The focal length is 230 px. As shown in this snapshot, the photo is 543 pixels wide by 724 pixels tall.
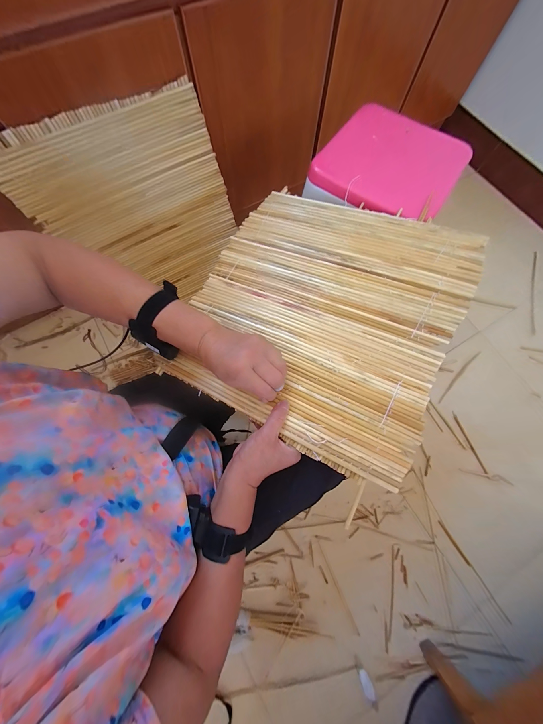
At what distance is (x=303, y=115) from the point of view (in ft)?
2.280

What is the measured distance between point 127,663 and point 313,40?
112.5 centimetres

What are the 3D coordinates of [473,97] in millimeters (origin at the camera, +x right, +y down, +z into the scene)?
(834, -1092, 963)

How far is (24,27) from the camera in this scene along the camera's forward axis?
35.7cm

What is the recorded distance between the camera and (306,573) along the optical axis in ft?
2.134

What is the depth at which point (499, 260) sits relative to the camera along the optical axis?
0.921 m

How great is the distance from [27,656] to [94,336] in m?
0.863

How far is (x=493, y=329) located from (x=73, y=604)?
1191mm

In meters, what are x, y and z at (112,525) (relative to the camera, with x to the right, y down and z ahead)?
(-0.141, 0.145, 0.207)

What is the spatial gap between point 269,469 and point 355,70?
1156 mm

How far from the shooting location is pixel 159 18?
0.419 m

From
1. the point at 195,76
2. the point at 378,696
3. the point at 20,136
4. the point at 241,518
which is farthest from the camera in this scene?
the point at 378,696

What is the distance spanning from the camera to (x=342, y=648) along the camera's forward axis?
606 mm

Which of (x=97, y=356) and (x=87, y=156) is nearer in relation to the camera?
(x=87, y=156)

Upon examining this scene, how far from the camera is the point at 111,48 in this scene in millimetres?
412

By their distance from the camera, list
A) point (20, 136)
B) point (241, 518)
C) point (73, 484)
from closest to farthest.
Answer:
point (73, 484) → point (241, 518) → point (20, 136)

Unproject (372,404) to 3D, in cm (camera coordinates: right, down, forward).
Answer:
(13.3, 5.6, 30.6)

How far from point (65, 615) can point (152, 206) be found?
2.420 feet

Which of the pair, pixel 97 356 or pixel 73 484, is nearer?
pixel 73 484

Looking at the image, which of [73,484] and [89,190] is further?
[89,190]

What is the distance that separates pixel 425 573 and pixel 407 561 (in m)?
0.053

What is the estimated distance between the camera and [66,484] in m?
0.201

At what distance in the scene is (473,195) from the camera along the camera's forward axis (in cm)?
108.7
